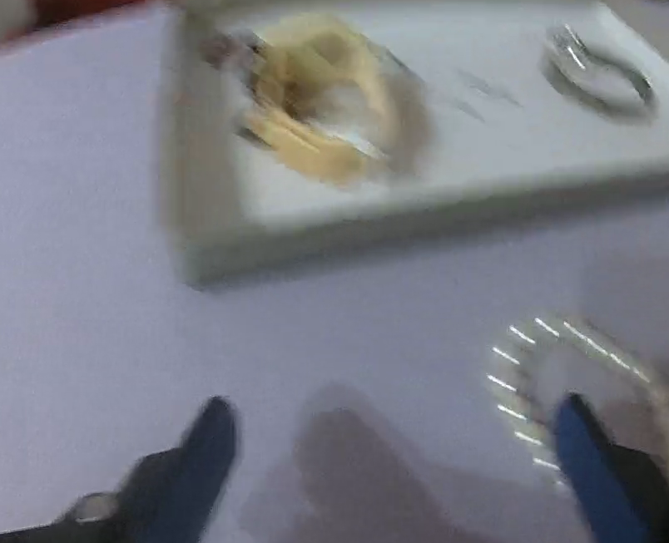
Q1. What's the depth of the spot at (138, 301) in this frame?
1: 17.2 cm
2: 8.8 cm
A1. 1

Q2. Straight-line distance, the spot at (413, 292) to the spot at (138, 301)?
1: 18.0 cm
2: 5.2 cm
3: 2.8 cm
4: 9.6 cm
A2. 4

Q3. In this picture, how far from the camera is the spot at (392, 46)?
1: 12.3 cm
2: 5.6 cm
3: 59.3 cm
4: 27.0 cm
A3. 4

